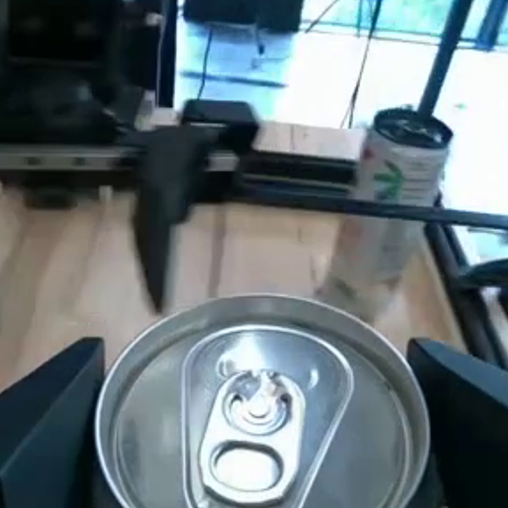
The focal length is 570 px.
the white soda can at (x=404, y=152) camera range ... 36 cm
